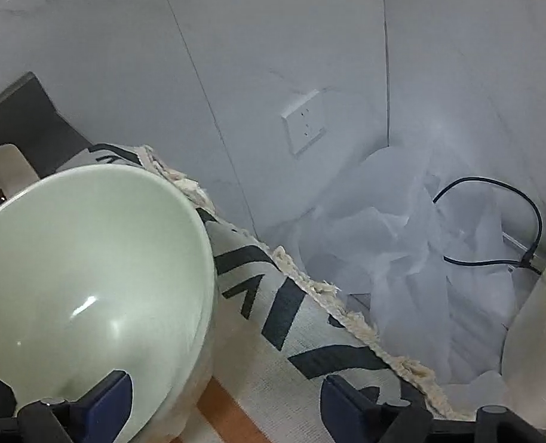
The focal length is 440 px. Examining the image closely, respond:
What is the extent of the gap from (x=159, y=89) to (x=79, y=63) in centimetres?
10.7

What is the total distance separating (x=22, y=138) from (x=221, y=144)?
0.28 m

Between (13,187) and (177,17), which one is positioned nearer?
(13,187)

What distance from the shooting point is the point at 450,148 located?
79.1cm

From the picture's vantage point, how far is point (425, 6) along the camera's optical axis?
2.042ft

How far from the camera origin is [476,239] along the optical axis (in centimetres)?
75.3

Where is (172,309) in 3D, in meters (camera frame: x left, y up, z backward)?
(0.042, -0.037, -0.183)

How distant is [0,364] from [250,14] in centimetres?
48.2

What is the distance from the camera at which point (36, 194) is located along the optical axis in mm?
193

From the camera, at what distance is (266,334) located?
20.1cm

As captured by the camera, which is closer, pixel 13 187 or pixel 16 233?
pixel 16 233

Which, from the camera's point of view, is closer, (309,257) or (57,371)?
(57,371)

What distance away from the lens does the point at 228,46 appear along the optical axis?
0.52 meters

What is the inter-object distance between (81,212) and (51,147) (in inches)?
7.16

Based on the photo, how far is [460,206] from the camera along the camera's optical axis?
0.77m

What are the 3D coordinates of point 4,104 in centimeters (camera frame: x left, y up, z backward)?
(24.0, 11.4, -34.3)

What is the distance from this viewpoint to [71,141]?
1.122ft
